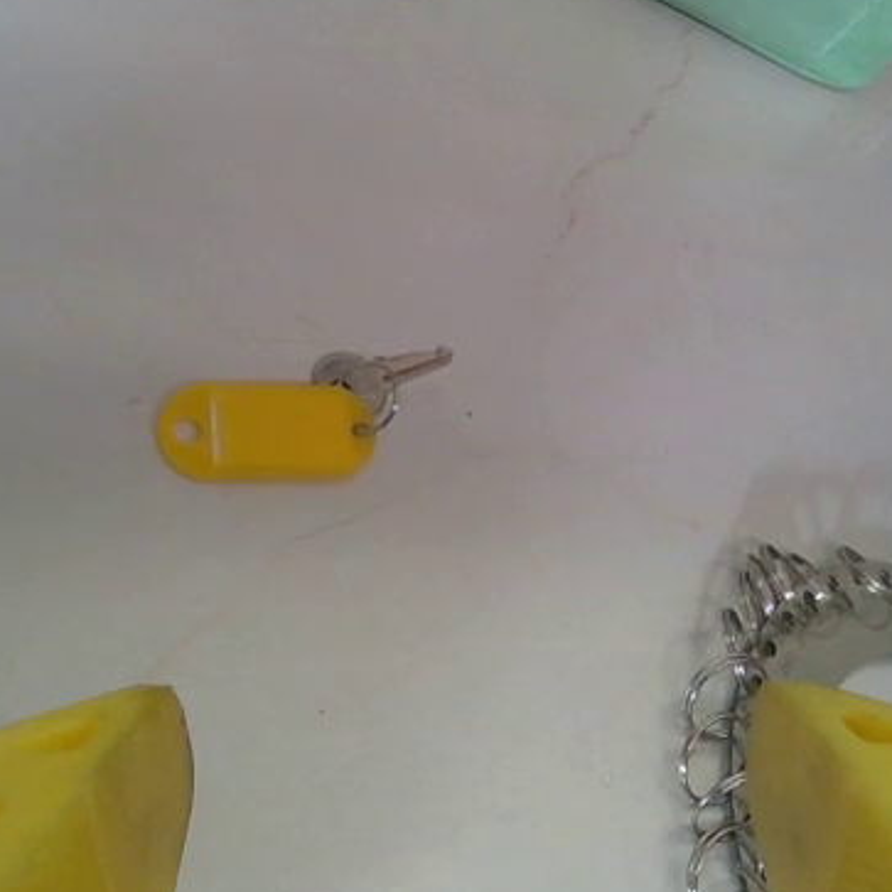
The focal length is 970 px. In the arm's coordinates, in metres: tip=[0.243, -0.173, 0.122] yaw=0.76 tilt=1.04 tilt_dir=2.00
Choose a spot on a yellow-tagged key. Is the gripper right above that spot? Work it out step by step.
Yellow-tagged key: at (269, 431)
Going straight down, the gripper lands at: (188, 816)
Error right in the picture ~ 0.007 m
Error up in the picture ~ 0.077 m
Picture right, in the arm's axes = (cos(yaw), sin(yaw)) = (cos(0.76), sin(0.76)) = (0.725, 0.689)
Picture up, in the arm's axes = (-sin(yaw), cos(yaw)) = (-0.689, 0.725)
Move = error right * picture right + error up * picture up = 0.007 * (0.725, 0.689) + 0.077 * (-0.689, 0.725) = (-0.048, 0.061) m
Goal = tip + move = (0.243, -0.173) + (-0.048, 0.061) = (0.195, -0.112) m
Length of the move = sqrt((-0.048)**2 + 0.061**2) = 0.078 m
Lined up (within 0.02 m)? 0.078 >= 0.02, so no
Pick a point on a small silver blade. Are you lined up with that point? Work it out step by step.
Small silver blade: at (396, 372)
Going straight down, the gripper lands at: (188, 816)
Error right in the picture ~ 0.038 m
Error up in the picture ~ 0.101 m
Picture right, in the arm's axes = (cos(yaw), sin(yaw)) = (cos(0.76), sin(0.76)) = (0.725, 0.689)
Picture up, in the arm's axes = (-sin(yaw), cos(yaw)) = (-0.689, 0.725)
Move = error right * picture right + error up * picture up = 0.038 * (0.725, 0.689) + 0.101 * (-0.689, 0.725) = (-0.042, 0.099) m
Goal = tip + move = (0.243, -0.173) + (-0.042, 0.099) = (0.201, -0.074) m
Length of the move = sqrt((-0.042)**2 + 0.099**2) = 0.108 m
Lined up (within 0.02 m)? 0.108 >= 0.02, so no
